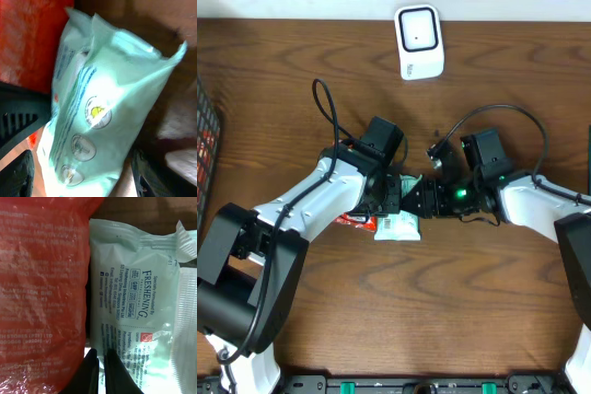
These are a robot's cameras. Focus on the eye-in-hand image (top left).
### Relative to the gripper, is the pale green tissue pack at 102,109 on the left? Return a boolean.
false

